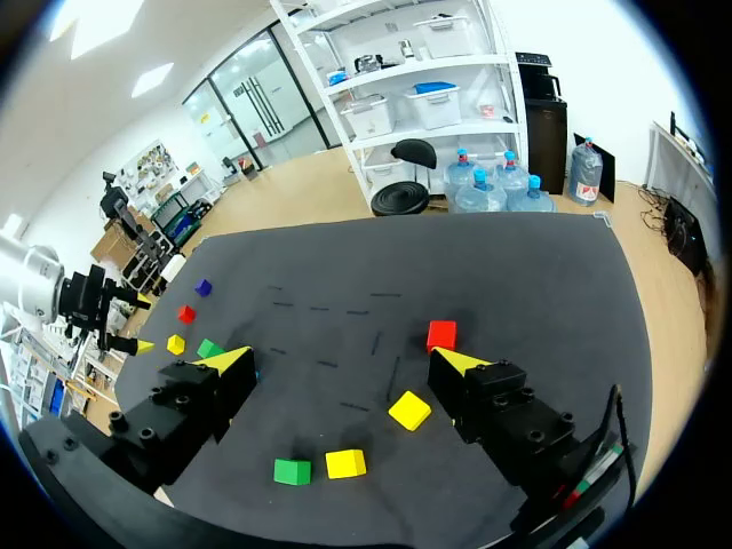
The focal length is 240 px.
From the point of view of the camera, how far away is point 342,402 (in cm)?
25.6

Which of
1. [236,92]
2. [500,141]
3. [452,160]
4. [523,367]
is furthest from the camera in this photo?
[236,92]

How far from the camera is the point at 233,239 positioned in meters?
0.67

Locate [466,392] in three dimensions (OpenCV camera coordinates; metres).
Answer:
(0.041, 0.044, 0.069)

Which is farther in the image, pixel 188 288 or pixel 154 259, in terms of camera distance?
pixel 154 259

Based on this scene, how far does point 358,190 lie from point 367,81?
1.15 meters

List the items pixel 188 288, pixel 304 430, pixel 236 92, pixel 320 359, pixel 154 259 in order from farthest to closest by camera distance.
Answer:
1. pixel 236 92
2. pixel 154 259
3. pixel 188 288
4. pixel 320 359
5. pixel 304 430

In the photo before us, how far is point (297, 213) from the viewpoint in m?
2.28

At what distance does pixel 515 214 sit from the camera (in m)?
0.34

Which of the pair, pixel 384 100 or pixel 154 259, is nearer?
pixel 384 100

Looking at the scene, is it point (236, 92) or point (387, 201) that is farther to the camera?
point (236, 92)

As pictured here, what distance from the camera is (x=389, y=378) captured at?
10.16 inches

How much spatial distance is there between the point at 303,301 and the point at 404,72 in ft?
4.28

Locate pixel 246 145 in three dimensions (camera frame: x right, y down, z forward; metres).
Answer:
(-1.805, -2.107, 3.581)

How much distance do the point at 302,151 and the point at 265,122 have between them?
2.632 ft

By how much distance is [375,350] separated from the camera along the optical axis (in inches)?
11.40

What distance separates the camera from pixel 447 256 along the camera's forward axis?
34.5 cm

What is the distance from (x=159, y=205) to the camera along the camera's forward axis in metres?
3.16

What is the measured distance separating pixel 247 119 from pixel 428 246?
4127 millimetres

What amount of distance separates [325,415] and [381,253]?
10.44 inches

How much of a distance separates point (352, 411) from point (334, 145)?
143.88 inches

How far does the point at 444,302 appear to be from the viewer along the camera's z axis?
0.30 m

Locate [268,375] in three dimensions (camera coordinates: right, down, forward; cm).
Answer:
(-12.0, 16.2, 31.7)
